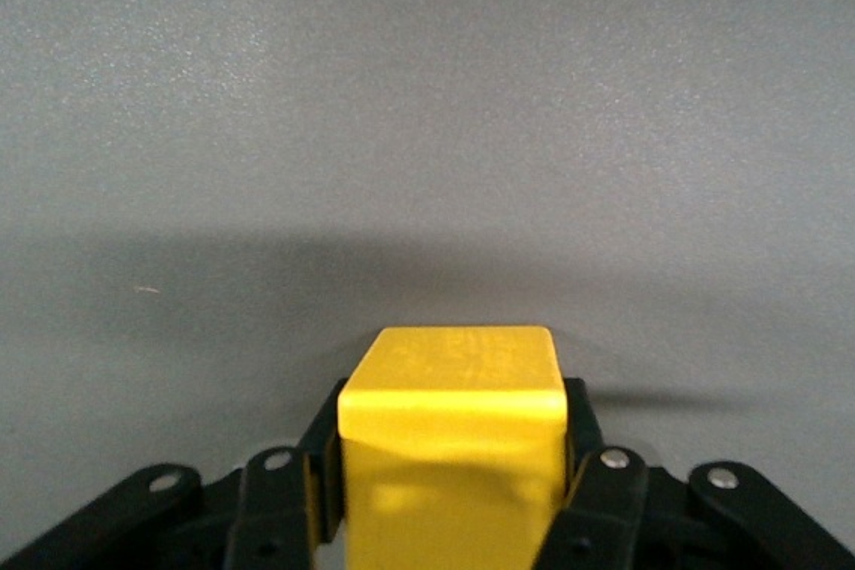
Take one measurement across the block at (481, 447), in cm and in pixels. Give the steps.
Physical size: about 4.8 cm
Edge pixels: (343, 447), (564, 447)
Size in pixels = 564 - 343 = 221 px
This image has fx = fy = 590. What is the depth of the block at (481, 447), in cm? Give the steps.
Distance = focal length * physical size / size in pixels = 590 * 4.8 / 221 = 12.8 cm
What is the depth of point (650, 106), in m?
0.167
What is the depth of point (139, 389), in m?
0.171
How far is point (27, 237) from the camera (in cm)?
16.8
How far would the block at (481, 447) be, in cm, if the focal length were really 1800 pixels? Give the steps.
Distance = focal length * physical size / size in pixels = 1800 * 4.8 / 221 = 39.1 cm
